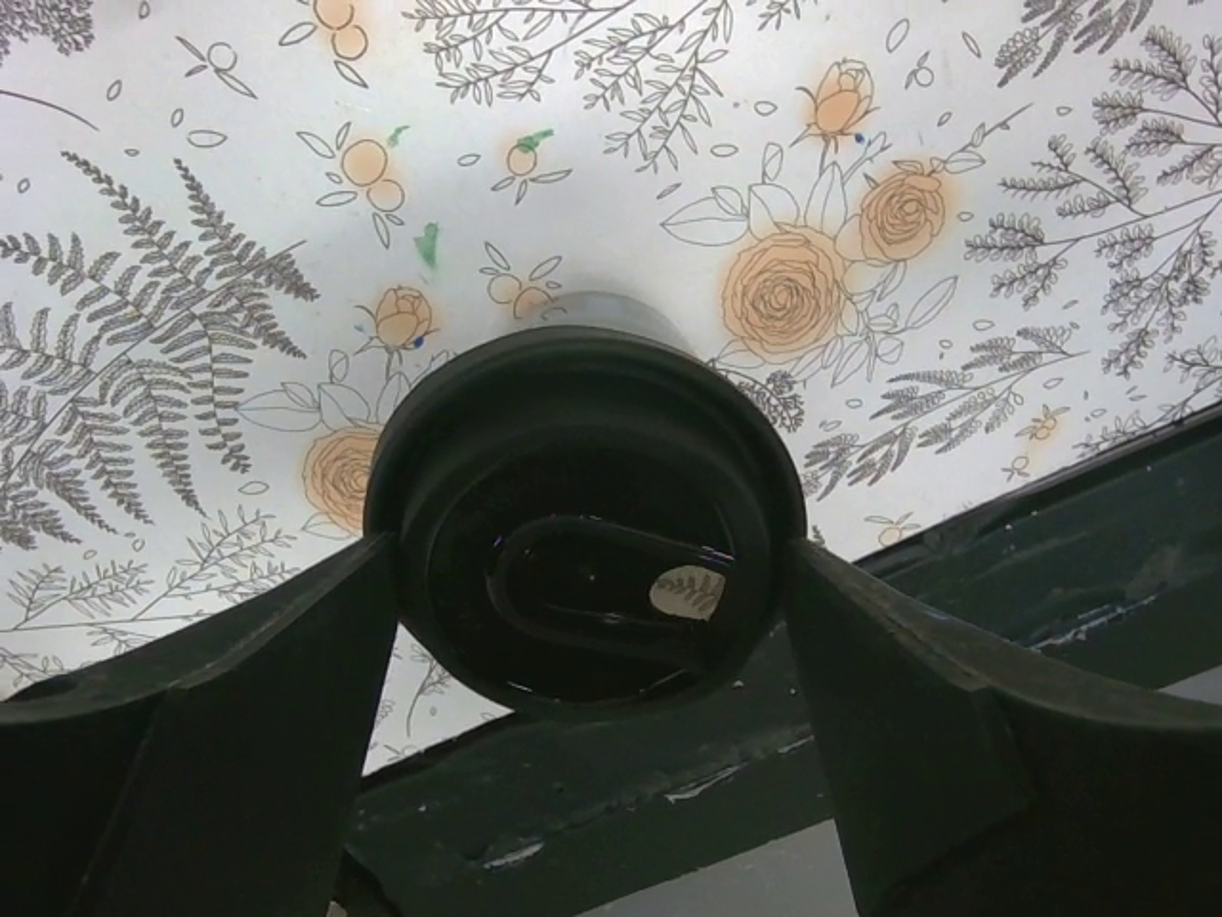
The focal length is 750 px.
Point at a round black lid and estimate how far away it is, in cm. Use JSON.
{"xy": [592, 501], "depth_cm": 13.6}
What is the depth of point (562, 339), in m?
0.139
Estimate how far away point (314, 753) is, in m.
0.108
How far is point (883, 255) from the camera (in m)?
0.230
